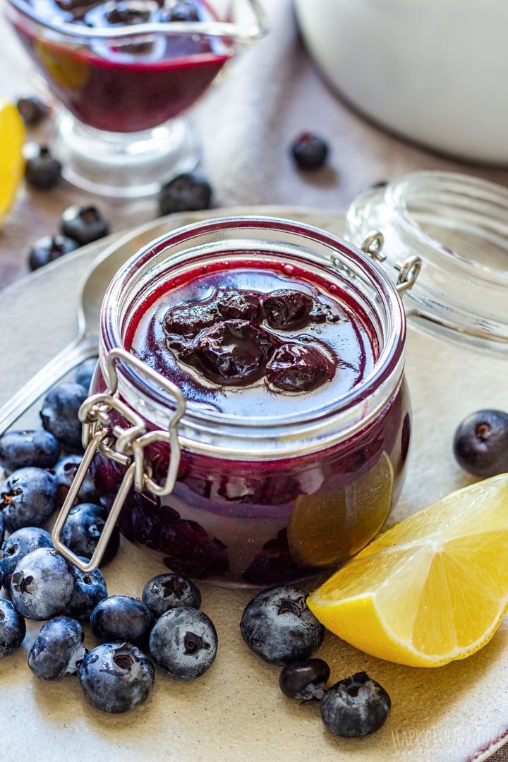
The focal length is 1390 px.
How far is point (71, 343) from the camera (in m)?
0.371
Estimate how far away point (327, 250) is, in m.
0.331
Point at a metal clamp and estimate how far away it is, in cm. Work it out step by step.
Pixel: (121, 449)
Opposite edges: (82, 571), (146, 365)
Size in the image = √((146 − 82)² + (571 − 365)²) = 216 px
Actual size ≈ 4.5 cm
Depth = focal length × actual size / size in the image = 1390 × 4.5 / 216 = 29.0 cm
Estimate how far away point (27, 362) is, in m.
0.369
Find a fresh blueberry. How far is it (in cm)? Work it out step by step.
Pixel: (281, 626)
Opposite edges: (248, 603), (317, 649)
Size in the image = √((317 − 248)² + (649 − 603)²) = 83 px
Actual size ≈ 1.8 cm
Depth = focal length × actual size / size in the image = 1390 × 1.8 / 83 = 30.1 cm
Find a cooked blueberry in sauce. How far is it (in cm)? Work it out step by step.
Pixel: (233, 351)
Opposite edges: (194, 358), (274, 346)
Size in the image = √((274 − 194)² + (358 − 346)²) = 81 px
Actual size ≈ 1.8 cm
Depth = focal length × actual size / size in the image = 1390 × 1.8 / 81 = 30.9 cm
